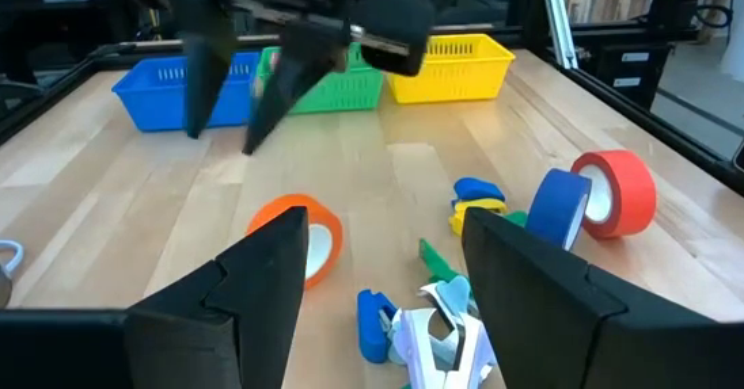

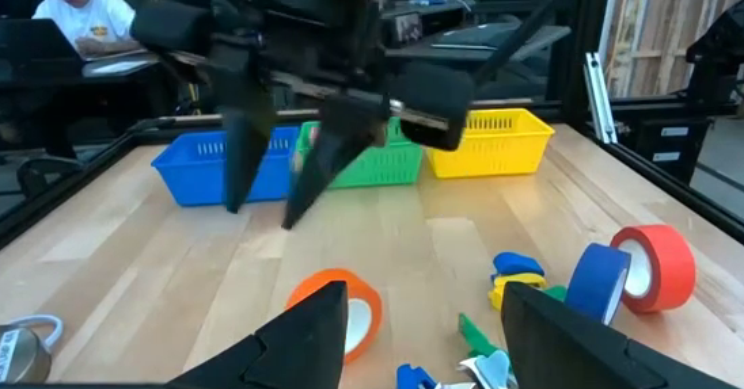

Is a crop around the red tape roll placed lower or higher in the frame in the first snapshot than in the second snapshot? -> higher
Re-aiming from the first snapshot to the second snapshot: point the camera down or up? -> up
